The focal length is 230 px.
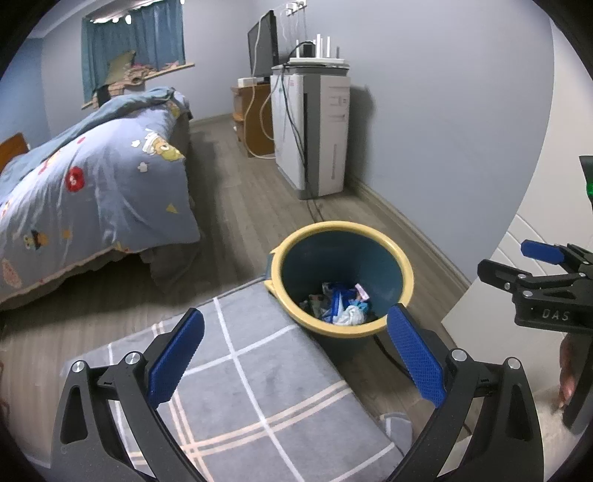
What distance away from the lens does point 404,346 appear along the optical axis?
8.7cm

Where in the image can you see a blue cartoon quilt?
[93, 193]

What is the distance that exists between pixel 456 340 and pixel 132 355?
2.349ft

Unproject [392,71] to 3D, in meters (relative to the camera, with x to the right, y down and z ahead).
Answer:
(0.336, -0.609, 0.577)

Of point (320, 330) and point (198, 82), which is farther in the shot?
point (198, 82)

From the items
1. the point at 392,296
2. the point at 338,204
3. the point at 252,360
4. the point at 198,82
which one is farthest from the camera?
the point at 198,82

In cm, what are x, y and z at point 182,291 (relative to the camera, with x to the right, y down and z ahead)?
(-37.6, 15.5, 67.1)

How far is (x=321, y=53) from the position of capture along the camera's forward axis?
0.749m

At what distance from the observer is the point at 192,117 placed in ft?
5.889

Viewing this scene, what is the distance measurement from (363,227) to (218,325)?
348mm

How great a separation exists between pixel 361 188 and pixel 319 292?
24.38 inches

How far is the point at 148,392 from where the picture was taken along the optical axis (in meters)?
0.052

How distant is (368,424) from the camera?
0.743ft

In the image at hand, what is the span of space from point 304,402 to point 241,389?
92 mm

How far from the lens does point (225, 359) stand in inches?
12.14

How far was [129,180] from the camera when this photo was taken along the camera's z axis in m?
0.451

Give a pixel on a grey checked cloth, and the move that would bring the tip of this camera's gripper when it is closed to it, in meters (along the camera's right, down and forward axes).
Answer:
(259, 378), offset (-0.053, 0.159, 0.157)

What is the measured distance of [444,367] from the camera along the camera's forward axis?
0.060 m

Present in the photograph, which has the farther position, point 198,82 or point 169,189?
point 198,82

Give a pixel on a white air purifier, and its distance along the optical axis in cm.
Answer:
(314, 126), 82.2 cm
